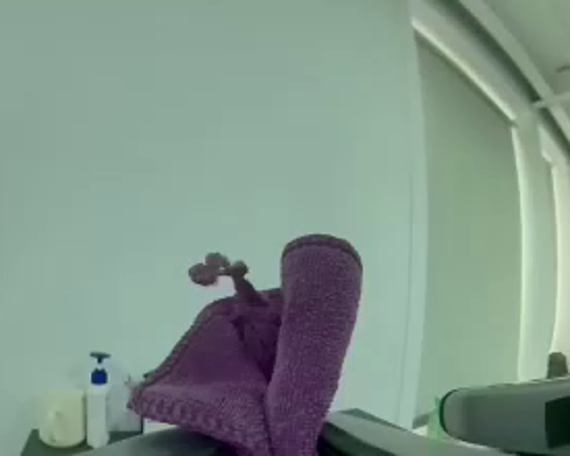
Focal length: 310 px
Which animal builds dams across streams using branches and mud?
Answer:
Beavers build dams across streams using branches and mud.
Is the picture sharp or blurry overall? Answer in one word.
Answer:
Blurry
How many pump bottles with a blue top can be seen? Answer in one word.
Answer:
One
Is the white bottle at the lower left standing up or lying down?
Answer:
Standing upright
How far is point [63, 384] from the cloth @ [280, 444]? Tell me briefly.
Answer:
The estimated distance from the cloth @ [280, 444] to point [63, 384] is 65.6 centimeters.
